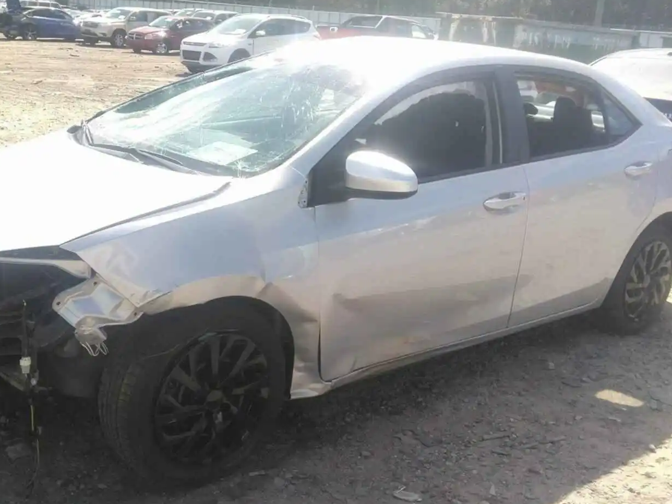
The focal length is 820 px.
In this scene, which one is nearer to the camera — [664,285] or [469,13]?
[664,285]

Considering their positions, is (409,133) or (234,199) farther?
(409,133)

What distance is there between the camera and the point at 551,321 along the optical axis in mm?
4488

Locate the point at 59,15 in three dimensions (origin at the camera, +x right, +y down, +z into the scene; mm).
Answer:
(-11558, -9937, 33490)

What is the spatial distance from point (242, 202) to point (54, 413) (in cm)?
138

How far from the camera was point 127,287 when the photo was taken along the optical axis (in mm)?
2690

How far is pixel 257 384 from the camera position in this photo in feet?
10.4

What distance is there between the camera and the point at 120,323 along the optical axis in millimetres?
2697

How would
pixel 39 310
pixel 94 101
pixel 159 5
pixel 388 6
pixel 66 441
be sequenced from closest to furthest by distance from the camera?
1. pixel 39 310
2. pixel 66 441
3. pixel 94 101
4. pixel 159 5
5. pixel 388 6

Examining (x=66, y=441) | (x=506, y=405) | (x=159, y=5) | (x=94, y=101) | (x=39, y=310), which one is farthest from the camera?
(x=159, y=5)

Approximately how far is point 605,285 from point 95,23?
3185 cm

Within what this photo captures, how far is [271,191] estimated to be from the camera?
309 cm

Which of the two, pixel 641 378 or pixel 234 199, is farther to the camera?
pixel 641 378

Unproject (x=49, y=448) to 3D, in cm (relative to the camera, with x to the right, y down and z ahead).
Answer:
(-119, 82, 332)

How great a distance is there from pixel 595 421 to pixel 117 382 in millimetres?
2419

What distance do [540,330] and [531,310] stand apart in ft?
3.30

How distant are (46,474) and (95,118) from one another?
1.89 m

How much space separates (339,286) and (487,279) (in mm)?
936

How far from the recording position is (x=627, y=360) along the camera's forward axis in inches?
191

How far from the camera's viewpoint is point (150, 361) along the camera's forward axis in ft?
9.23

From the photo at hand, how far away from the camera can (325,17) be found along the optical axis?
1920 inches

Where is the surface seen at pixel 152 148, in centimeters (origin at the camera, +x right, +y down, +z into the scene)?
(-80, -45, 352)

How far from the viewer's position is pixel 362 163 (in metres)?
3.19
